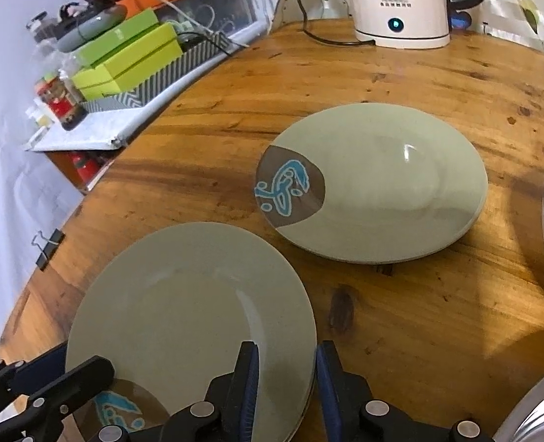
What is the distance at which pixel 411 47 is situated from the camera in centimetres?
33.0

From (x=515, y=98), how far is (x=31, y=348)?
0.54 meters

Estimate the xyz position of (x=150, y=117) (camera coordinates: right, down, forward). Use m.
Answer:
(-0.199, -0.178, 0.456)

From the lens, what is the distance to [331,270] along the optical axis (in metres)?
0.17

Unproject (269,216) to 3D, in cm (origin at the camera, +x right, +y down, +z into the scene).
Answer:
(-0.1, -0.2, 17.5)

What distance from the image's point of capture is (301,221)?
0.17 metres

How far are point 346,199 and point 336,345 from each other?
8.8 cm

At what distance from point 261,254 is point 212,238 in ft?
0.11

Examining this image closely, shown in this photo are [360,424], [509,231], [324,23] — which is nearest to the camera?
[360,424]

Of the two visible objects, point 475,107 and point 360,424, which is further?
point 475,107

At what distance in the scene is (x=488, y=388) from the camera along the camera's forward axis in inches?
3.88

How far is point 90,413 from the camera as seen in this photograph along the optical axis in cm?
12.3

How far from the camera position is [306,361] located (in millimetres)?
116

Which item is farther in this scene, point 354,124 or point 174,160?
point 174,160

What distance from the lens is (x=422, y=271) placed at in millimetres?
148

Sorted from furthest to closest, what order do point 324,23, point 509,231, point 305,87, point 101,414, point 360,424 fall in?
1. point 324,23
2. point 305,87
3. point 509,231
4. point 101,414
5. point 360,424

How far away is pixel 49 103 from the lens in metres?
0.51

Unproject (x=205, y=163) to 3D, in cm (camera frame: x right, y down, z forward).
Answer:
(-6.0, -5.3, 26.8)

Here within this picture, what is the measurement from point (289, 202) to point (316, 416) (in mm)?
121

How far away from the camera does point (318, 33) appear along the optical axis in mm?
445

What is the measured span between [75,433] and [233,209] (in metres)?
0.20

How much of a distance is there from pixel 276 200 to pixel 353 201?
0.05 metres

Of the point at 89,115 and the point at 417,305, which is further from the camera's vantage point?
the point at 89,115
